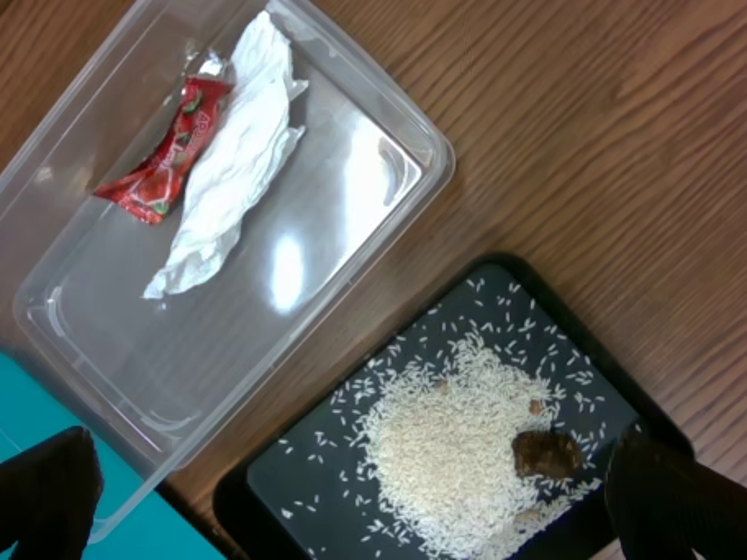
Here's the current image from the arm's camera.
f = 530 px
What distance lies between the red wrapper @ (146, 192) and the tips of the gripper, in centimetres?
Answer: 32.4
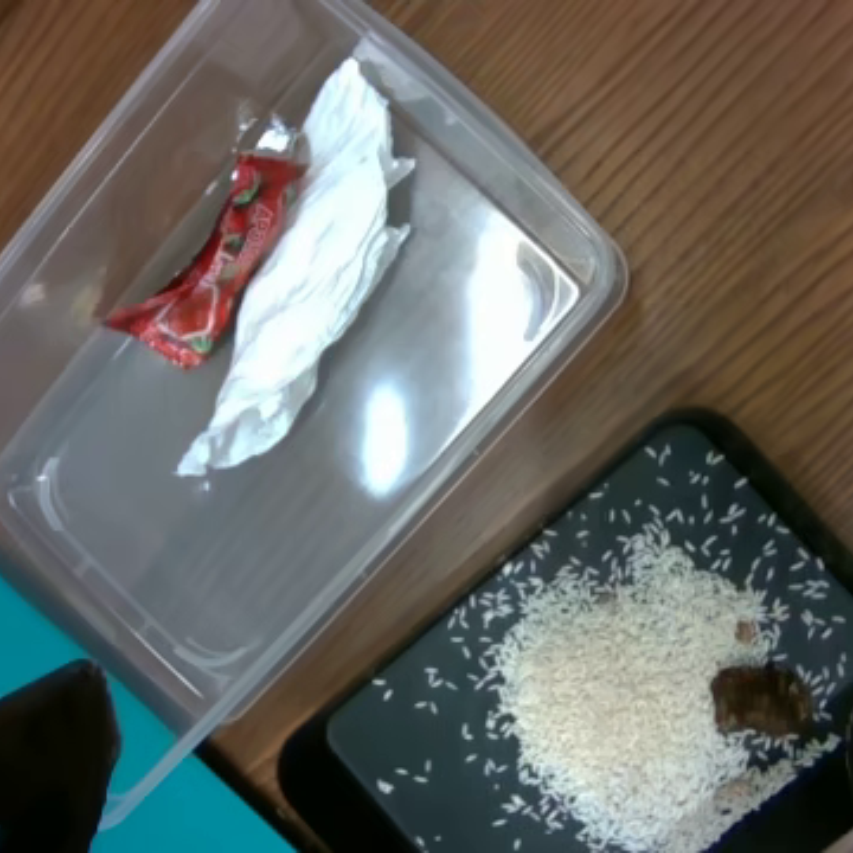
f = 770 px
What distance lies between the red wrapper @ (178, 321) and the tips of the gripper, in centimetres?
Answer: 32.5
